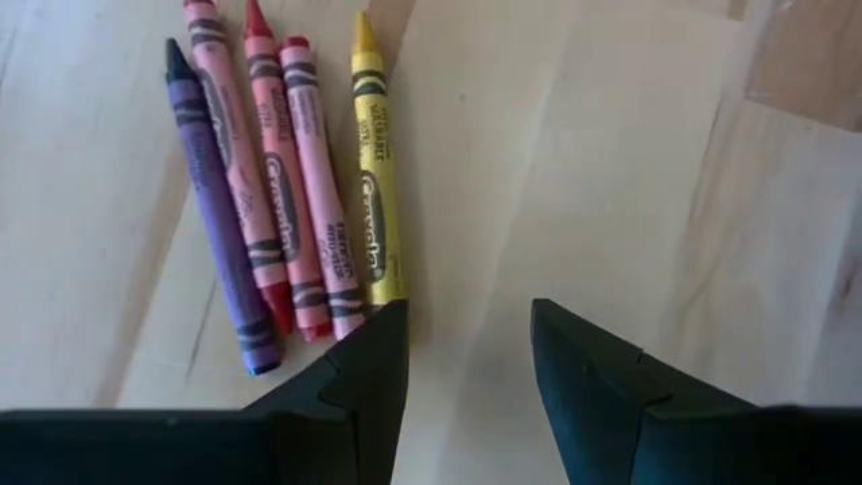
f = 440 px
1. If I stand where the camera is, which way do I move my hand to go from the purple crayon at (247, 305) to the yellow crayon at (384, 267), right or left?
Right.
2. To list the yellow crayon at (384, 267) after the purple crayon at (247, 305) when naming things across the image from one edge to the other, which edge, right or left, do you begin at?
Left.
